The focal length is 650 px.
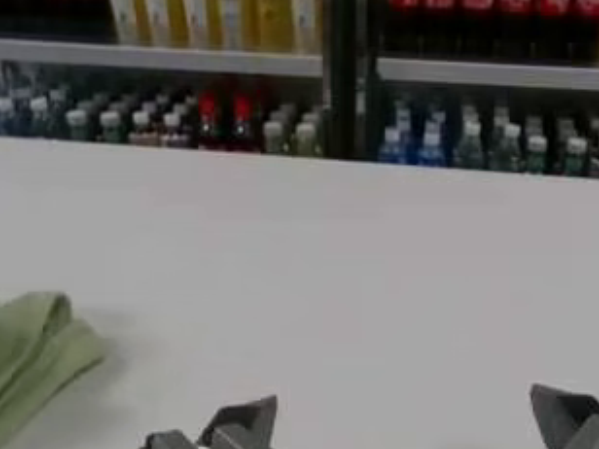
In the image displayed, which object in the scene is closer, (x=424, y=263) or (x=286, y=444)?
(x=286, y=444)

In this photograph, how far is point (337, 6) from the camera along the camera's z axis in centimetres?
116.7

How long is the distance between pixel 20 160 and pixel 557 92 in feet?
3.908

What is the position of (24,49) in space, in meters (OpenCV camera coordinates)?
(-0.546, -0.350, 1.417)

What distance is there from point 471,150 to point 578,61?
0.878 feet

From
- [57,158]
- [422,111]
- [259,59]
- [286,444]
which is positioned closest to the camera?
[286,444]

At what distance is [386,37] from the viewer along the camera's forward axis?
1.269 m

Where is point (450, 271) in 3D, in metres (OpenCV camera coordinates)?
(0.109, 0.033, 0.452)

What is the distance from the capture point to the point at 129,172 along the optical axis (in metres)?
0.623

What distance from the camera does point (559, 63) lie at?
3.965 ft

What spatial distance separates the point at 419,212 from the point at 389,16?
0.820 meters

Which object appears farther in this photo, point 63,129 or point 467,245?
point 63,129

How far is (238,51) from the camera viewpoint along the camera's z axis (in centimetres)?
134.4

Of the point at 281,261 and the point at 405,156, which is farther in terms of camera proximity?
the point at 405,156

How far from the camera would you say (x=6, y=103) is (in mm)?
1512

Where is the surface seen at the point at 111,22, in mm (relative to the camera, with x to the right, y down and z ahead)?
(-373, -408, 1407)

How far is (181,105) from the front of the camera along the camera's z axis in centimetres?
150.8

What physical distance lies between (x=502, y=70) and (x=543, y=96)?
29.1 cm

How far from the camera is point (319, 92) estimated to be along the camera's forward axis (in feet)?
5.049

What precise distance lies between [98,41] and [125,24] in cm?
6.7

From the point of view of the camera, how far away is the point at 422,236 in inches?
19.69

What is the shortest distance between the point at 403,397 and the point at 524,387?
0.069 metres

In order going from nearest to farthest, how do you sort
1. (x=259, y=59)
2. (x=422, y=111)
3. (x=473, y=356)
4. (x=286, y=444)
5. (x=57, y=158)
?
(x=286, y=444)
(x=473, y=356)
(x=57, y=158)
(x=259, y=59)
(x=422, y=111)
